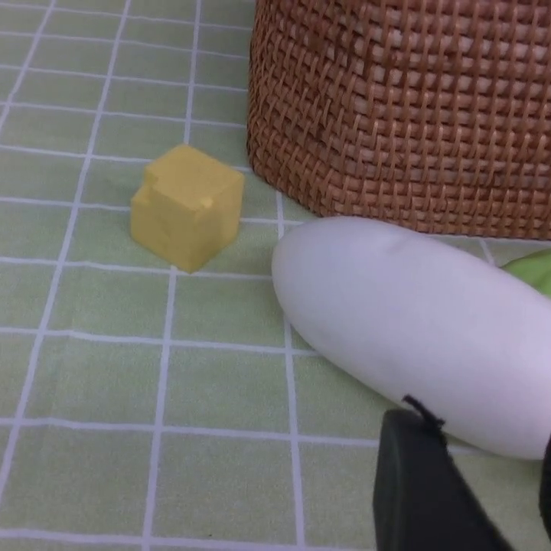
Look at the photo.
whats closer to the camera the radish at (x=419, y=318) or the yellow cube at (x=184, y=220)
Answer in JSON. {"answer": "radish"}
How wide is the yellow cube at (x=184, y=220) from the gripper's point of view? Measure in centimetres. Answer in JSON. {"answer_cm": 4.7}
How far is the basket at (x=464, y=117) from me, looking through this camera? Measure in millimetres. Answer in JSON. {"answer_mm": 276}
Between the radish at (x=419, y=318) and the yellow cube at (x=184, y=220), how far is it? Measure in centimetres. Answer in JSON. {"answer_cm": 10.0}
